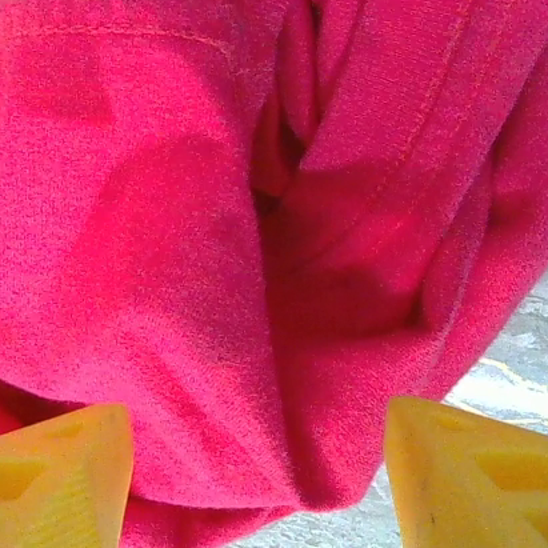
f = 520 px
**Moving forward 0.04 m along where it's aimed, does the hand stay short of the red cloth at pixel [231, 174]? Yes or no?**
No.

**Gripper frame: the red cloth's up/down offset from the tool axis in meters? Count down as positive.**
-0.038

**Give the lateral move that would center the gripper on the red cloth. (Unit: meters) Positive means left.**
+0.005

